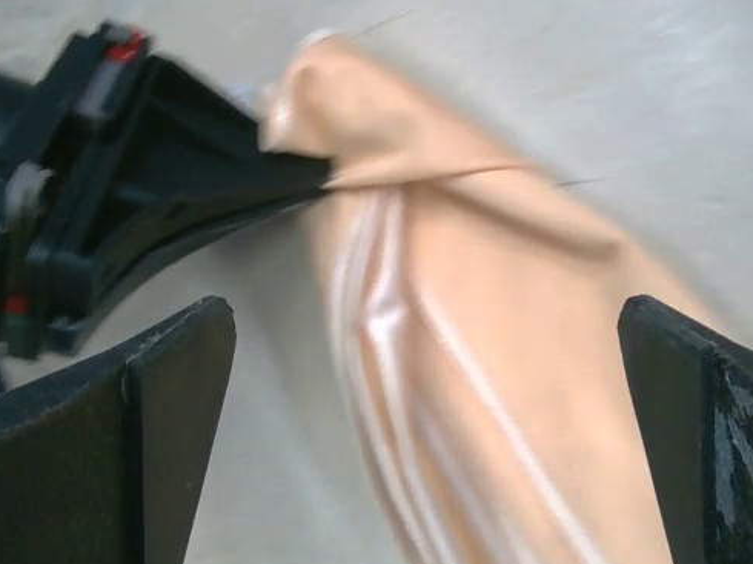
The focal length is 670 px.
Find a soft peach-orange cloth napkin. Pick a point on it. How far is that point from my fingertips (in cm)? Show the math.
Where the fingertips would meet: at (426, 310), depth ≈ 15.0 cm
Soft peach-orange cloth napkin: at (481, 275), depth ≈ 25.9 cm
Ahead = object depth - fingertip depth = 25.9 - 15.0 = 10.9 cm
Right of the fingertips ≈ 2.0 cm
Down from the fingertips ≈ -0.2 cm
Distance = √(ahead² + right² + down²) = √(10.9² + 2.0² + (-0.2)²) = 11.1 cm
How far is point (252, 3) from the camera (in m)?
0.327
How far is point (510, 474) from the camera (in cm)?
24.1
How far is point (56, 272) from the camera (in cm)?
18.1
